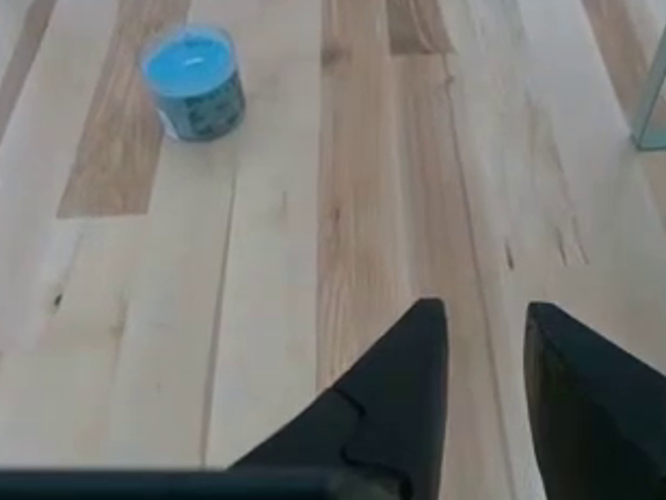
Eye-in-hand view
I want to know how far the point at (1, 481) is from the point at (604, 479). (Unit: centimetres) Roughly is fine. around 5 cm
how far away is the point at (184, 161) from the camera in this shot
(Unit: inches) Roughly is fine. around 15 in
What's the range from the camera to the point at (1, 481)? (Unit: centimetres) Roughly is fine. around 4 cm
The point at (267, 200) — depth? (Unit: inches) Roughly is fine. around 15 in
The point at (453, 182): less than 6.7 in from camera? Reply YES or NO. NO
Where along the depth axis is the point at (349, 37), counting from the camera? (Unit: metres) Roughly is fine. around 0.44 m
